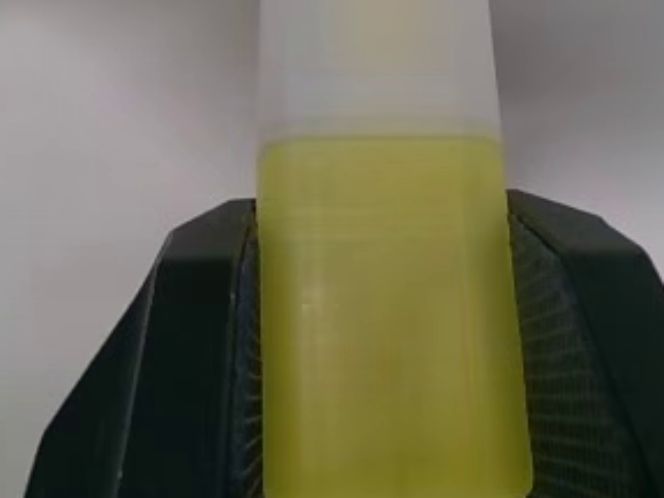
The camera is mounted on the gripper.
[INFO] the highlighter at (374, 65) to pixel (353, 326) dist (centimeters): 3
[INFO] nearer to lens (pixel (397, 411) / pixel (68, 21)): pixel (397, 411)
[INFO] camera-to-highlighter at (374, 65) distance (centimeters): 9
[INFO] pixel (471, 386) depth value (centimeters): 8
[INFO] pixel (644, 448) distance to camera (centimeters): 6
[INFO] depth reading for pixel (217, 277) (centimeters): 7
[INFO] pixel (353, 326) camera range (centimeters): 8
